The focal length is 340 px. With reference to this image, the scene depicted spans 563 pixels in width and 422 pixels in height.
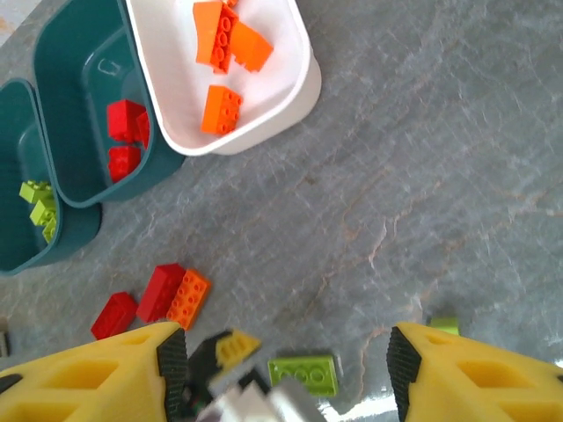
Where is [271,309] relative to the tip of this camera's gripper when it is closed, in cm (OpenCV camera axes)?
(-1.4, 6.6, 25.1)

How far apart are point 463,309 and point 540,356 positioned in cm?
5.8

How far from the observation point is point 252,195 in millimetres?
359

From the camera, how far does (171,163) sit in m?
0.377

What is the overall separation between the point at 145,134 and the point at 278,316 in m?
0.252

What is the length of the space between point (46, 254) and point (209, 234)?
0.659ft

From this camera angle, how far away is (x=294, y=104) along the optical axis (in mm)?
284

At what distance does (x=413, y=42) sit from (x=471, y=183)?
0.132 meters

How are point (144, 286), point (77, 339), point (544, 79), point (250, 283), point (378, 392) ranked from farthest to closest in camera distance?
point (77, 339) → point (144, 286) → point (250, 283) → point (378, 392) → point (544, 79)

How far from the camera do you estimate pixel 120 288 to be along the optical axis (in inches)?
17.17

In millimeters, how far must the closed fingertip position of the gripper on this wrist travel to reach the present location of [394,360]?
29

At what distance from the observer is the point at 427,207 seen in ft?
0.939

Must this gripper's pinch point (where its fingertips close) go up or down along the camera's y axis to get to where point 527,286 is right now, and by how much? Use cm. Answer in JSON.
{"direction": "down", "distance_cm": 2.3}

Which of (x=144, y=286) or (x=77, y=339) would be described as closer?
(x=144, y=286)

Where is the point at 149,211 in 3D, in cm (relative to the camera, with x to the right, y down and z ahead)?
(-16.7, 0.4, 42.0)

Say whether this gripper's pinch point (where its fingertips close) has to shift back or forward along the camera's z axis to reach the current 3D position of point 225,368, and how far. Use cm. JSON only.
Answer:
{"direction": "forward", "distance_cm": 15.4}

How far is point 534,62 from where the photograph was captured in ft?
0.847

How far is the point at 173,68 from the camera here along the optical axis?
1.237 feet

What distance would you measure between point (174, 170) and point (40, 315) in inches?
13.02

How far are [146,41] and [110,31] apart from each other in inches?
5.40

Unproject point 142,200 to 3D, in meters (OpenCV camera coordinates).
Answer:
(-0.178, -0.010, 0.426)

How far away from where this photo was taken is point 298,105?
0.298 m

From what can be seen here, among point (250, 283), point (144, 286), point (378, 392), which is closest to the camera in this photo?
point (378, 392)

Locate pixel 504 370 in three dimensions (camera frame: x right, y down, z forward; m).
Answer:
(0.044, 0.032, 0.068)

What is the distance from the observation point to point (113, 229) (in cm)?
44.6

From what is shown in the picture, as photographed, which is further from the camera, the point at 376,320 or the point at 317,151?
the point at 317,151

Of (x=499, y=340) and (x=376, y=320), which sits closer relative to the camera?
(x=499, y=340)
